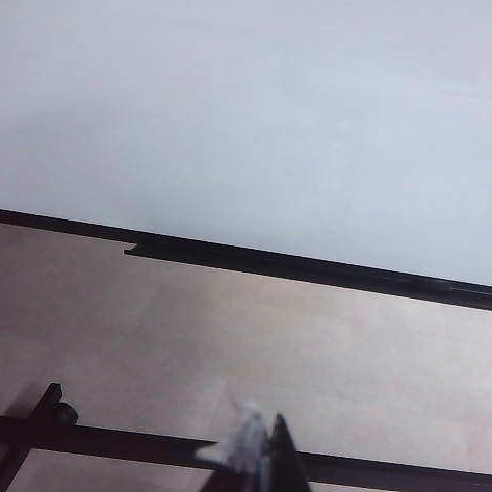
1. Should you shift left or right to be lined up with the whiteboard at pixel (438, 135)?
right
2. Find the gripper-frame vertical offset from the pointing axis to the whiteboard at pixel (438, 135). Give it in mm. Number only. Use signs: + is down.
46
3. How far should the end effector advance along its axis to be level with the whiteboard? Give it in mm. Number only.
370
